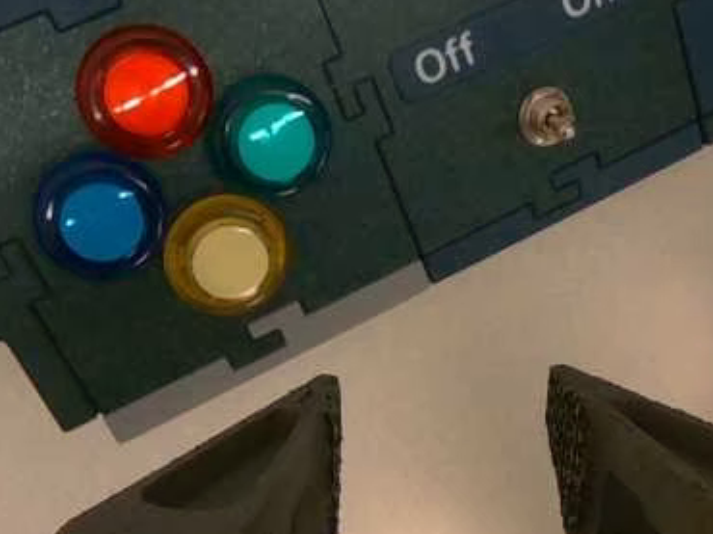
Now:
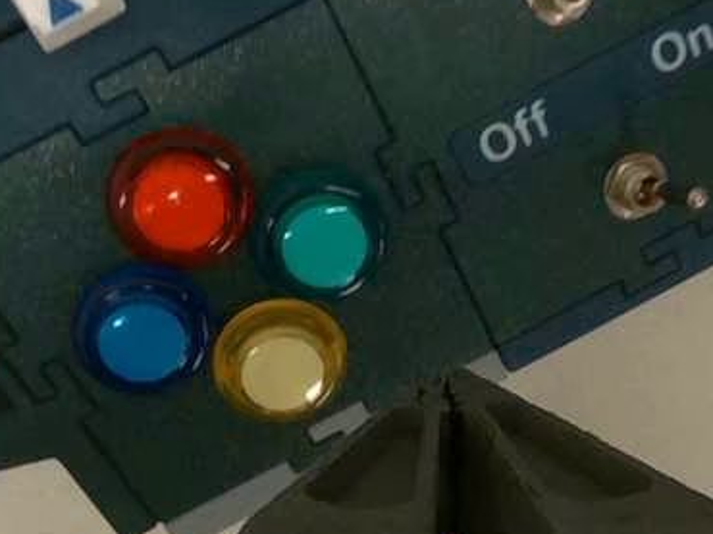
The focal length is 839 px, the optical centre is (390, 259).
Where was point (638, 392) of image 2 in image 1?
[535, 348]
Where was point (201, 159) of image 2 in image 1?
[167, 55]
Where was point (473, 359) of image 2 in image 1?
[400, 267]
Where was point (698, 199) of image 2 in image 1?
[598, 134]
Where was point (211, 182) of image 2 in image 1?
[174, 78]
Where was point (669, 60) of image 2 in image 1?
[576, 7]
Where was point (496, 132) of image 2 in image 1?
[429, 56]
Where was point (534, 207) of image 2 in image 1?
[459, 128]
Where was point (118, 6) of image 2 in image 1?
out of view
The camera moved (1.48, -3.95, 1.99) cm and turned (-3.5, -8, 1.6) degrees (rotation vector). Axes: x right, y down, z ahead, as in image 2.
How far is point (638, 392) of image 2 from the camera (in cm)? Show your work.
In image 1: (535, 348)
Lens distortion: small
Without the rotation = (535, 348) rotated by (3.5, 8, -1.6) degrees = (660, 293)
Shift in y = 293 − 392 = -99 px
Pixels from centre = 293 − 259 = 34 px
Depth = (focal length × move down − pixels from centre × move ahead) ÷ shift = (839 × (-3.95) − 34 × 1.99) ÷ (-99) = (-3314.05 − 67.66) ÷ (-99) = -3381.71 ÷ (-99) = 34.2 cm
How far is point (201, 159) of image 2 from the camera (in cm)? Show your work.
In image 1: (167, 55)
Lens distortion: small
Without the rotation = (167, 55) rotated by (3.5, 8, -1.6) degrees = (280, 11)
Shift in y = 11 − 159 = -148 px
Pixels from centre = 11 − 259 = -248 px
Depth = (focal length × move down − pixels from centre × move ahead) ÷ shift = (839 × (-3.95) − (-248) × 1.99) ÷ (-148) = (-3314.05 − (-493.52)) ÷ (-148) = -2820.53 ÷ (-148) = 19.1 cm
